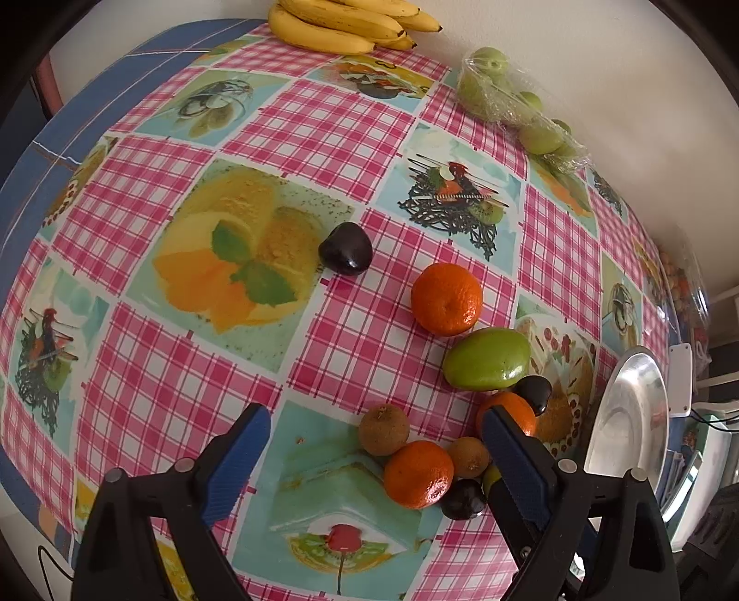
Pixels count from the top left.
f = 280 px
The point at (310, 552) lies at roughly 12.3 cm from the camera.
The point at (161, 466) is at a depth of 11.3 cm.
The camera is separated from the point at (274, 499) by 12.7 cm.
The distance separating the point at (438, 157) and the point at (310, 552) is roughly 30.2 cm.
